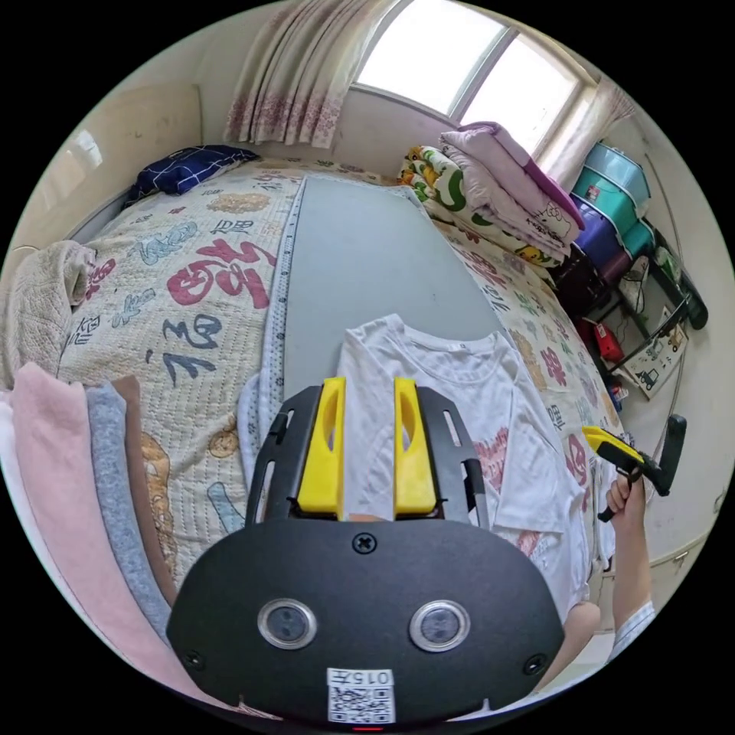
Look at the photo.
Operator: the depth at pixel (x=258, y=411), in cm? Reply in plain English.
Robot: Pixel (x=258, y=411) lies at roughly 21.2 centimetres from the camera.
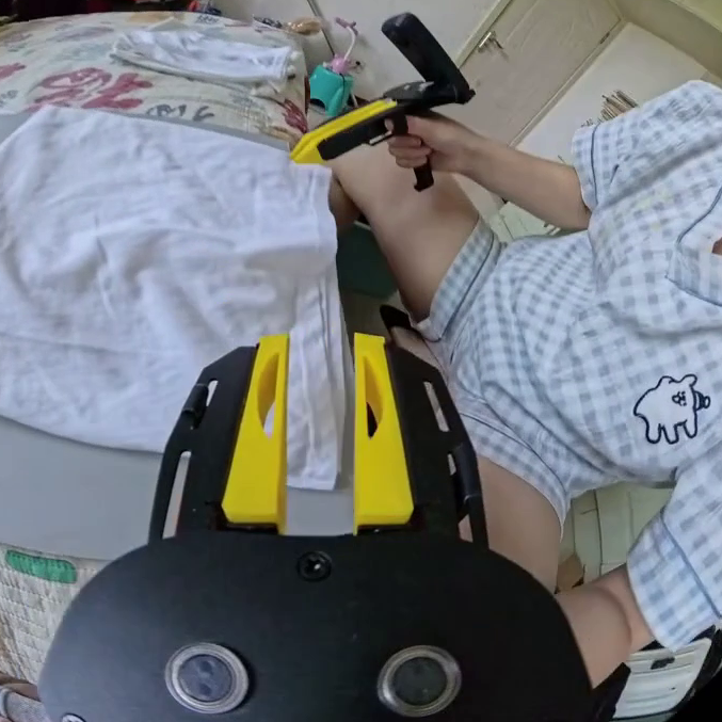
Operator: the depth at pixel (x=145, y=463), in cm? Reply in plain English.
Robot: Pixel (x=145, y=463) lies at roughly 13.9 centimetres from the camera.
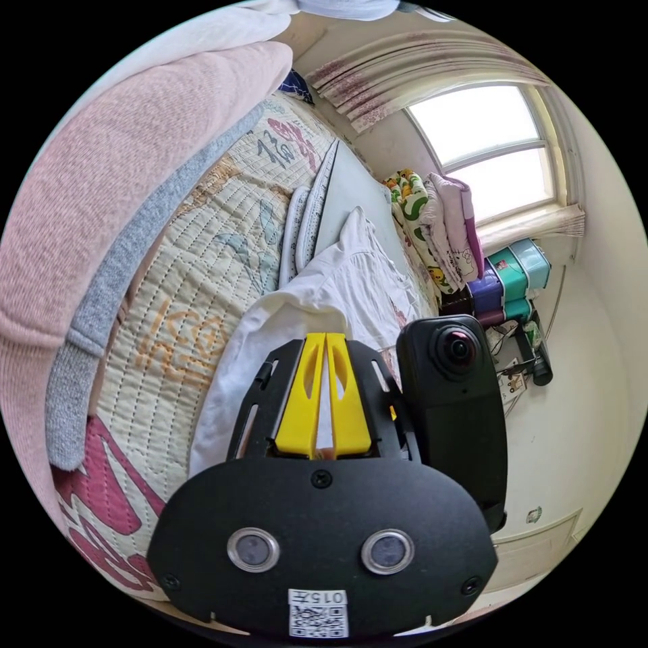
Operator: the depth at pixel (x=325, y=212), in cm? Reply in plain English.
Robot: Pixel (x=325, y=212) lies at roughly 28.1 centimetres from the camera.
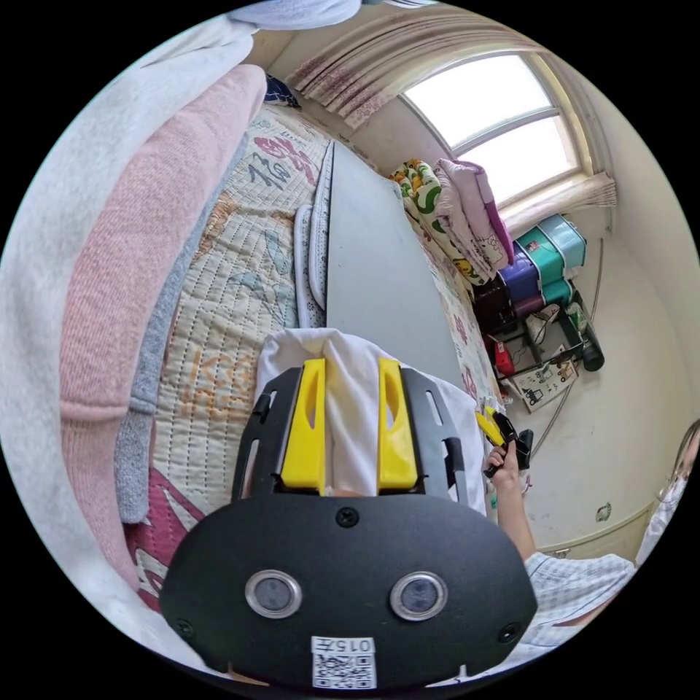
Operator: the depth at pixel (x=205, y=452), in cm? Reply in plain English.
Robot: Pixel (x=205, y=452) lies at roughly 11.9 centimetres from the camera.
